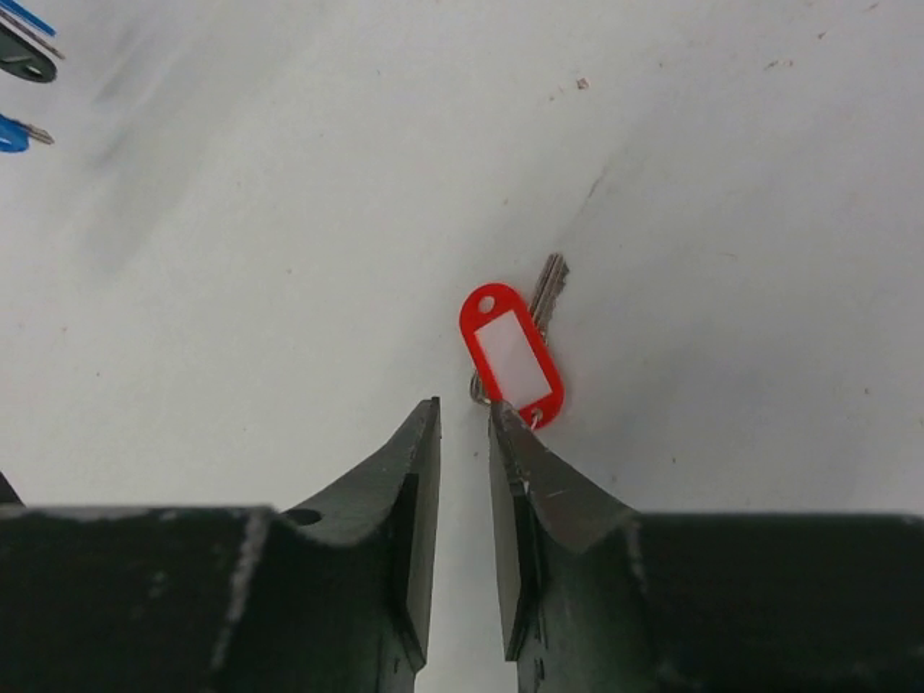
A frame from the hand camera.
<question>How wide does the red-tagged key near (511, 357) measure?
1) 0.010 m
2) 0.022 m
3) 0.005 m</question>
<answer>2</answer>
<question>Sanity check: how long is the red-tagged key near (511, 357) really?
1) 0.027 m
2) 0.015 m
3) 0.048 m
4) 0.009 m</question>
<answer>3</answer>
<question>Could you estimate how far the small silver key near (550, 285) is from the camera?
1) 0.178 m
2) 0.326 m</question>
<answer>1</answer>
<question>How far does the red-tagged key near (511, 357) lie from the point of view of this shot?
1) 0.173 m
2) 0.100 m</question>
<answer>1</answer>
